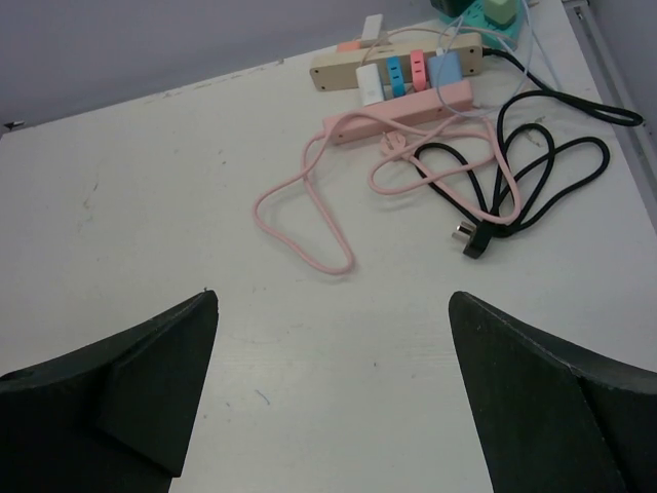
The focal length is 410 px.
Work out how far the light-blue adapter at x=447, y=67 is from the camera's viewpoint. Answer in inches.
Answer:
20.4
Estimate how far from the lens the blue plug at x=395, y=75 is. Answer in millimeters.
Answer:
536
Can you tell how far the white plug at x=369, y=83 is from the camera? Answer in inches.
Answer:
21.4
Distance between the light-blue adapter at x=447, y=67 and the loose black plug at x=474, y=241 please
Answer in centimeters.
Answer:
24.2
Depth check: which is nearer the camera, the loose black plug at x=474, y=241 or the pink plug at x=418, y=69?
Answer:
loose black plug
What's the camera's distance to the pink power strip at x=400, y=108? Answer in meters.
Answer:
0.531
